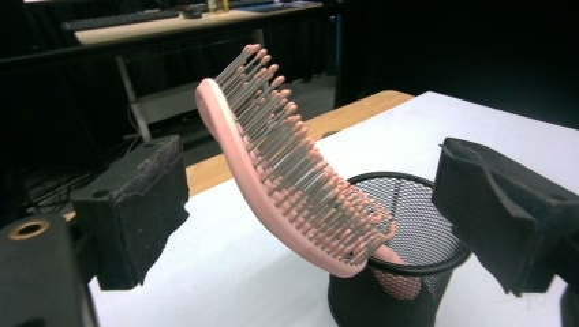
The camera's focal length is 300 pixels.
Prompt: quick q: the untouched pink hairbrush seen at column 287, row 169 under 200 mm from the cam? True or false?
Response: True

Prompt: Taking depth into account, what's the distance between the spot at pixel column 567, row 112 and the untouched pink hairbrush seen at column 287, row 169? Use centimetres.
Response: 95.0 cm

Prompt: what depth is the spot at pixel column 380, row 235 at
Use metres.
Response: 0.136 m

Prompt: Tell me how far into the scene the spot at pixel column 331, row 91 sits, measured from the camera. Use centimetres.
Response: 229.2 cm

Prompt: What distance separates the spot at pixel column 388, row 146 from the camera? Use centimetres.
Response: 44.3 cm

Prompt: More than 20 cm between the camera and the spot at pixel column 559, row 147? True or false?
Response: True

